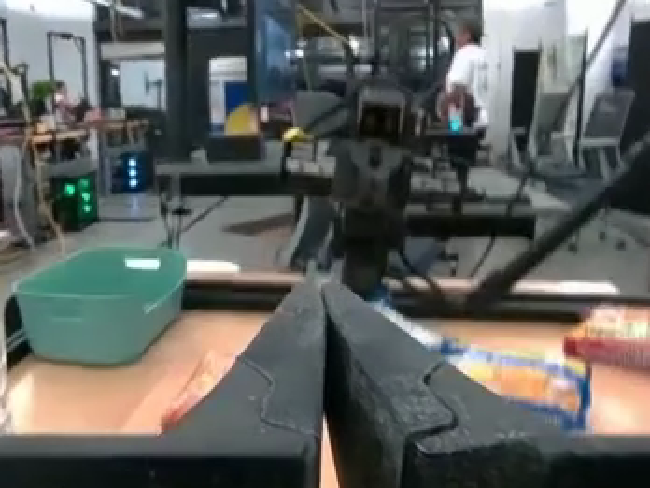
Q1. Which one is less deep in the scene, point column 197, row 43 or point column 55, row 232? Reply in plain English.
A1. Point column 197, row 43 is in front.

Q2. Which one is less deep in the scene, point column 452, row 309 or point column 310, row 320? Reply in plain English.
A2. Point column 310, row 320 is in front.

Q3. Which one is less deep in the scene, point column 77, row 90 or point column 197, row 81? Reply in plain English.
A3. Point column 197, row 81 is in front.

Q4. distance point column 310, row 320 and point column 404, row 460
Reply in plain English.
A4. Best guess: 0.03 metres.

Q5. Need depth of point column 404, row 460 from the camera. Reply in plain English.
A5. About 0.06 metres.

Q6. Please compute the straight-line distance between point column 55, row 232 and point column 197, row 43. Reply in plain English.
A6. Looks like 3.62 metres.

